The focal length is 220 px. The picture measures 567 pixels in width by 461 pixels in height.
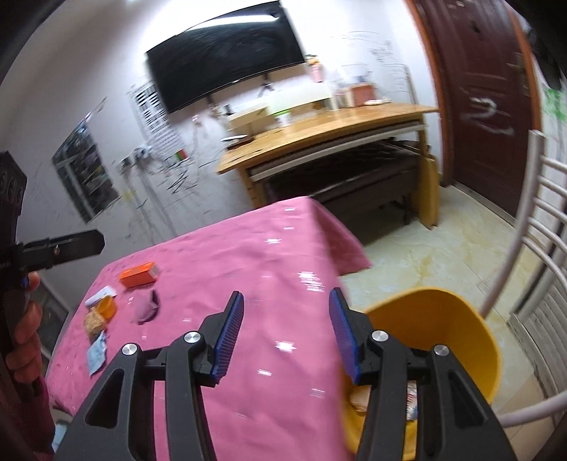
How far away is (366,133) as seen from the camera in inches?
32.74

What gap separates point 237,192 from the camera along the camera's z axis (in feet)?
5.142

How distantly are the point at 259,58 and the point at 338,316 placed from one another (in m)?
1.509

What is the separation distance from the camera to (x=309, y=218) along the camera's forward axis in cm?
29.8

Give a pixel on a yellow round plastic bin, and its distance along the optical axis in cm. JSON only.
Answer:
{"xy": [443, 319], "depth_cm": 25.5}

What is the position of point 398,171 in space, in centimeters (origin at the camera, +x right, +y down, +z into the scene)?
(60.6, -37.0, 99.5)

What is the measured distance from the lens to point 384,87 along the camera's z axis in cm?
126.0

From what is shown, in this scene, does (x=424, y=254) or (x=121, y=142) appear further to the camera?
(x=121, y=142)

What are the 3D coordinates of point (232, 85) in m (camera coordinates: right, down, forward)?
(-0.332, -0.997, 1.097)

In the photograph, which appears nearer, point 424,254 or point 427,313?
point 427,313

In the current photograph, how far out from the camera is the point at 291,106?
4.103 feet

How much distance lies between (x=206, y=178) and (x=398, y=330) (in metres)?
1.507

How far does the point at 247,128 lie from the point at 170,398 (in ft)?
4.980

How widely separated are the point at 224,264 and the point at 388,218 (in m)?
1.382

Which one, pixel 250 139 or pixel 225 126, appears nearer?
pixel 250 139

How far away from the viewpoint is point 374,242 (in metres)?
1.270

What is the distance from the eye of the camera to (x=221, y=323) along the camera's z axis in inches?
3.44

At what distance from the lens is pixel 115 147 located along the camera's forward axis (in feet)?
3.783

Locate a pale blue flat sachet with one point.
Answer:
[96,355]
